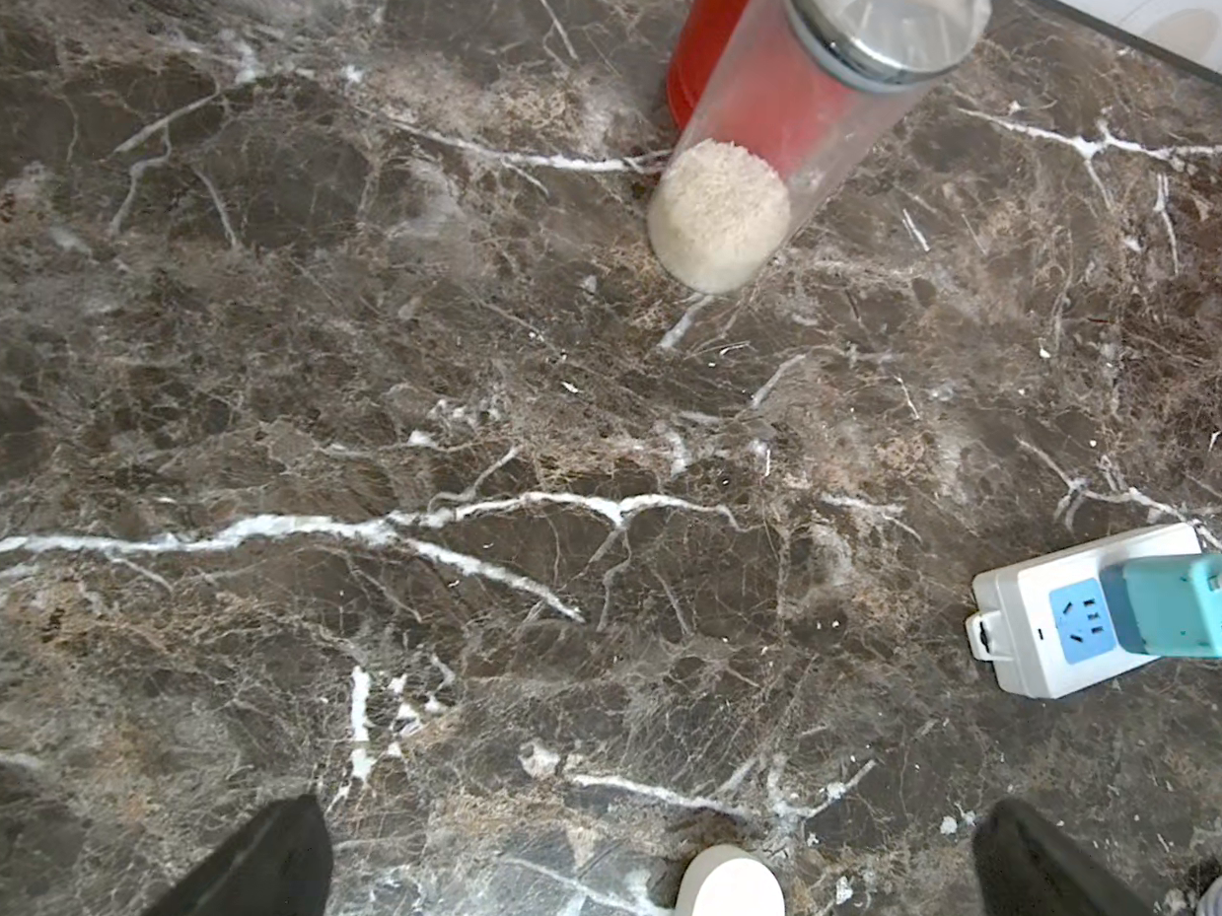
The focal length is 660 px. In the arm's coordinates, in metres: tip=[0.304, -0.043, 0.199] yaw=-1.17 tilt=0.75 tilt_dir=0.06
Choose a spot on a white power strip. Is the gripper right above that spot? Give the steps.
White power strip: at (1042, 628)
Where the gripper would land: (509, 702)
Error right in the picture ≈ 0.249 m
Error up in the picture ≈ 0.026 m
Picture right, in the arm's axes = (cos(yaw), sin(yaw)) = (cos(-1.17), sin(-1.17)) = (0.390, -0.921)
Picture up, in the arm's axes = (-sin(yaw), cos(yaw)) = (0.921, 0.390)
Move = error right × picture right + error up × picture up = 0.249 × (0.390, -0.921) + 0.026 × (0.921, 0.390) = (0.121, -0.219) m
New position = tip + move = (0.304, -0.043) + (0.121, -0.219) = (0.425, -0.262) m
Distance to move = √(0.121² + (-0.219)²) = 0.250 m
Lined up (within 0.02 m)? 0.250 ≥ 0.02, so no
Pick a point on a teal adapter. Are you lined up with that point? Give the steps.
Teal adapter: at (1187, 616)
Where the gripper would land: (509, 702)
Error right in the picture ≈ 0.291 m
Error up in the picture ≈ 0.031 m
Picture right, in the arm's axes = (cos(yaw), sin(yaw)) = (cos(-1.17), sin(-1.17)) = (0.390, -0.921)
Picture up, in the arm's axes = (-sin(yaw), cos(yaw)) = (0.921, 0.390)
Move = error right × picture right + error up × picture up = 0.291 × (0.390, -0.921) + 0.031 × (0.921, 0.390) = (0.142, -0.256) m
New position = tip + move = (0.304, -0.043) + (0.142, -0.256) = (0.446, -0.299) m
Distance to move = √(0.142² + (-0.256)²) = 0.293 m
Lined up (within 0.02 m)? 0.293 ≥ 0.02, so no
